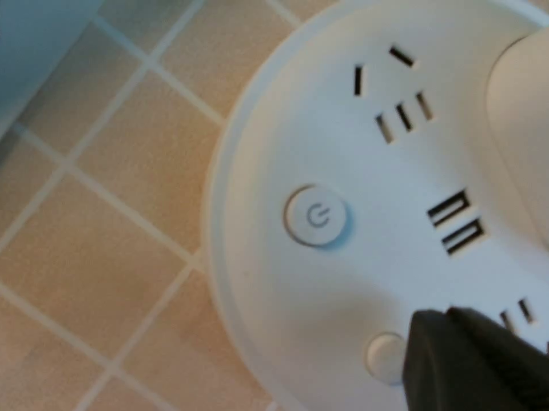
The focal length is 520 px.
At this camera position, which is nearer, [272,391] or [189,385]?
[272,391]

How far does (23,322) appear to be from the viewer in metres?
0.15

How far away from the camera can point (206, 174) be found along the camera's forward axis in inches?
6.26

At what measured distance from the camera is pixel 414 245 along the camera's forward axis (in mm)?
140

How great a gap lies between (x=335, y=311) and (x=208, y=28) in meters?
0.09

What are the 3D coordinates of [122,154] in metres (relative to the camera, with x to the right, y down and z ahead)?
(-0.046, -0.015, 0.153)

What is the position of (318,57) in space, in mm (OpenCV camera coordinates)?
(11, -38, 136)

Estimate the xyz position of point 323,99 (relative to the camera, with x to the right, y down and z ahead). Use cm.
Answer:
(1.3, -2.7, 13.5)

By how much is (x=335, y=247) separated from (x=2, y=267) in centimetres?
9.5

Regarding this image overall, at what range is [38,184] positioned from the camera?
14.8 centimetres

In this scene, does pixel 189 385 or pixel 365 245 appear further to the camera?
pixel 189 385

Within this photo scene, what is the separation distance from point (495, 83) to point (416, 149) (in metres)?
0.03

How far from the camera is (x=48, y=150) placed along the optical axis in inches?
5.85

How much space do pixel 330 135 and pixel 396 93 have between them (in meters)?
0.02

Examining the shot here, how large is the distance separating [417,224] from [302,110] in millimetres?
43

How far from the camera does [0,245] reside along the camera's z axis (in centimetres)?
14.5

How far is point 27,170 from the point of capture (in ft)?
0.48

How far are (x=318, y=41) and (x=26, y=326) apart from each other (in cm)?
11.4

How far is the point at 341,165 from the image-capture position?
0.443ft

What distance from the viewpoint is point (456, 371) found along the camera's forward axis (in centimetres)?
9.3
